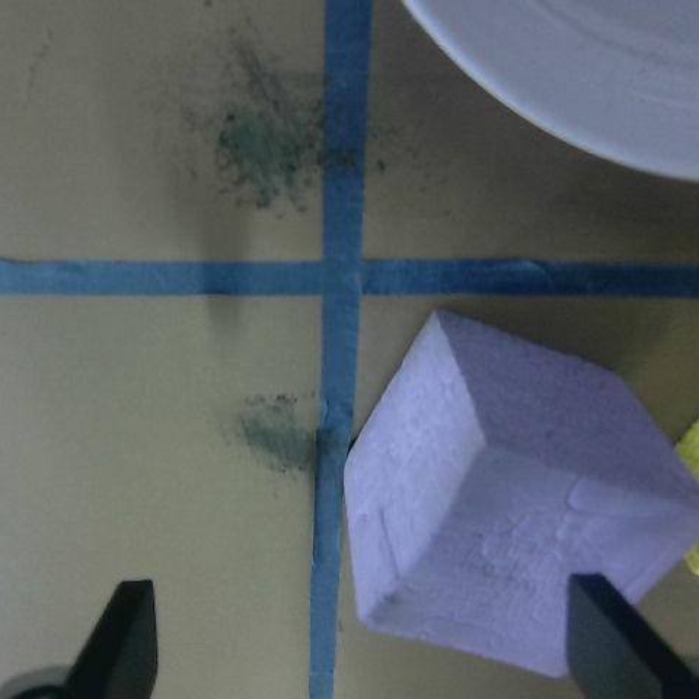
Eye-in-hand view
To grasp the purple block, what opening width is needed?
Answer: 8.7 cm
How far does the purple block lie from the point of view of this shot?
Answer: 14.3 cm
